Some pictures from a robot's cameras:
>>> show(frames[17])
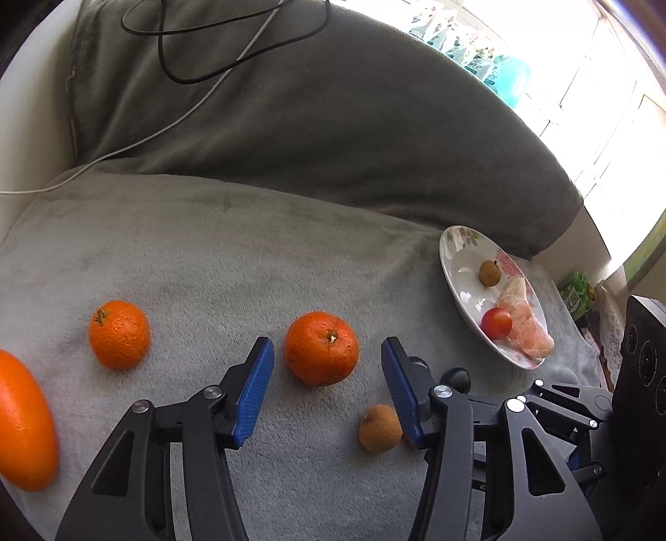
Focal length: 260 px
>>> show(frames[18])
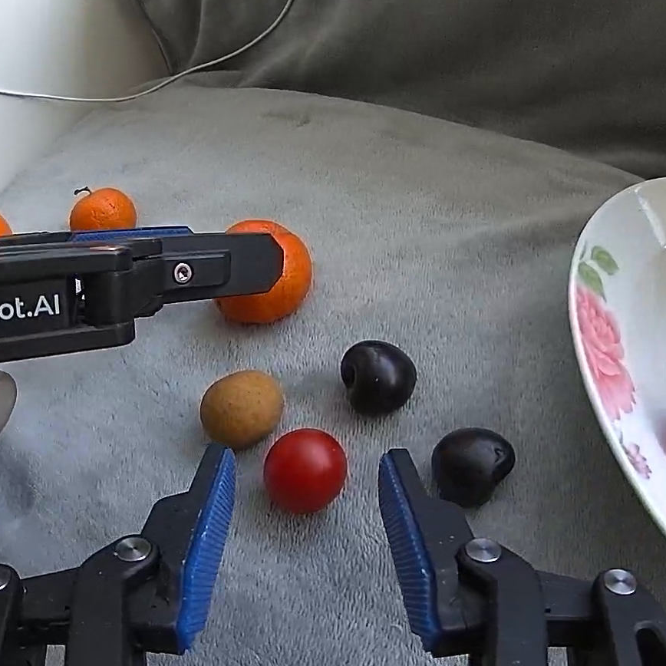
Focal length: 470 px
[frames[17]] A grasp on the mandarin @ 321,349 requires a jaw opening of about 4.0 cm.
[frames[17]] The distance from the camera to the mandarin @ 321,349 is 12.0 cm.
